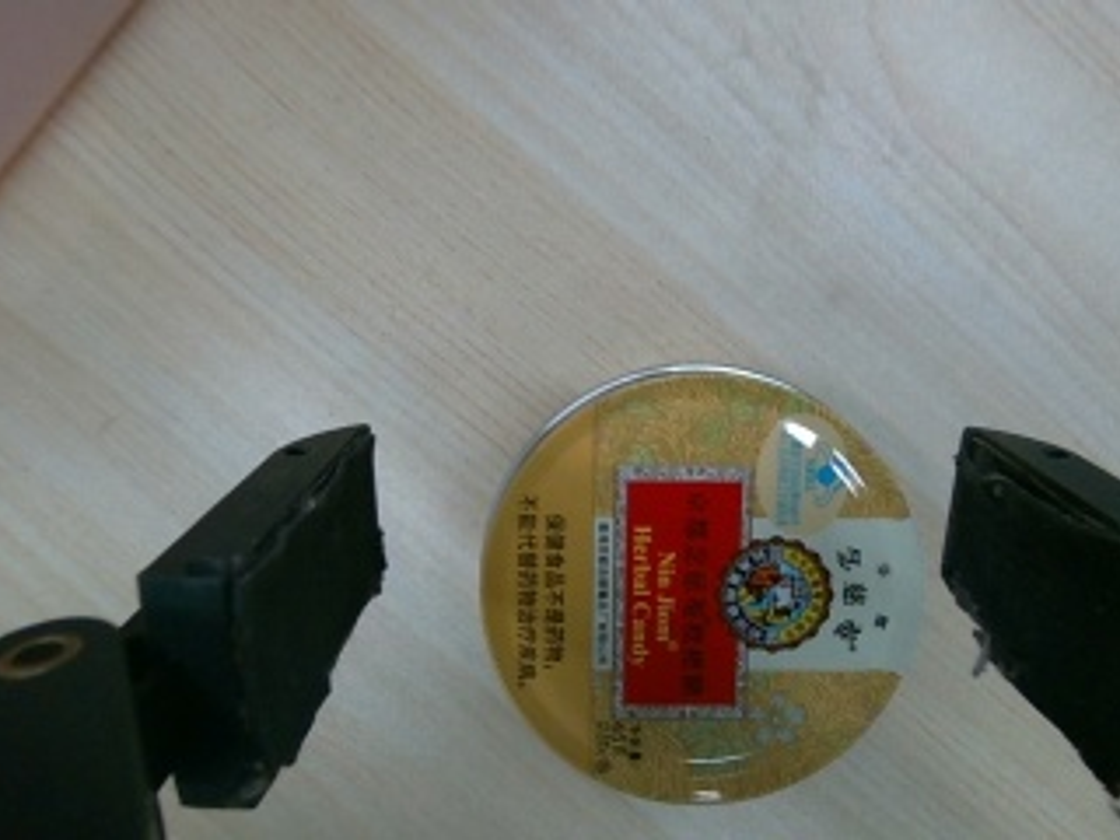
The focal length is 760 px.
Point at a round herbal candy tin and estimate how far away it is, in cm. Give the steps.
Location: (705, 568)
Opposite edges: (484, 582), (922, 582)
Apparent span = 922 − 484 = 438 px
True span ≈ 6.9 cm
Depth = focal length × true span ÷ apparent span = 760 × 6.9 ÷ 438 = 12.0 cm
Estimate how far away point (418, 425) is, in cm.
14.0
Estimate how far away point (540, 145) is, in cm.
13.6
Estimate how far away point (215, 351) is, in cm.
13.8
